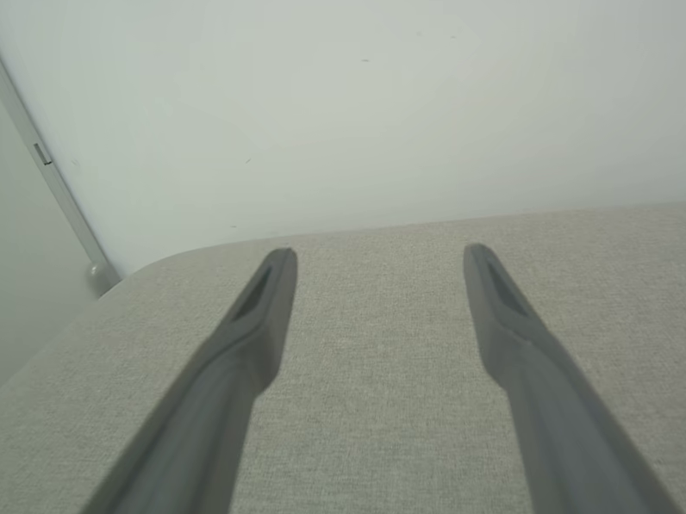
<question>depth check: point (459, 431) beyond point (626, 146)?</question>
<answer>No</answer>
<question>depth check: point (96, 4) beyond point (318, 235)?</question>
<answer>Yes</answer>
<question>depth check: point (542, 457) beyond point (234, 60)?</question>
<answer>No</answer>
